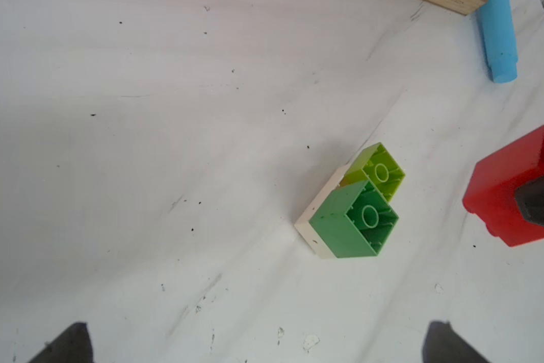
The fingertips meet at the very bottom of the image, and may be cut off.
The dark green brick at (353, 221) lies to the gripper's right.
The axial distance from the jaws to the dark green brick at (353, 221) is 9.9 cm.
